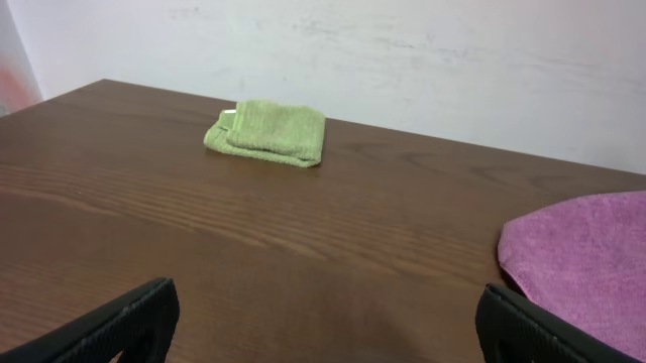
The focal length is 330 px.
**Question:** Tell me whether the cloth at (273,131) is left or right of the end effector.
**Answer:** left

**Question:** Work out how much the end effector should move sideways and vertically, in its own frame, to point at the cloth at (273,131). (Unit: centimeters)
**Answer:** 7.8 cm left; 7.4 cm down

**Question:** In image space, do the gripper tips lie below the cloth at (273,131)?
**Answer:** yes

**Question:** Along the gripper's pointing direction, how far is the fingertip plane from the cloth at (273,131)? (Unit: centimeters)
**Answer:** 39.5 cm

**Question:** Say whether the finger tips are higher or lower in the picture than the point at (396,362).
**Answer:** higher

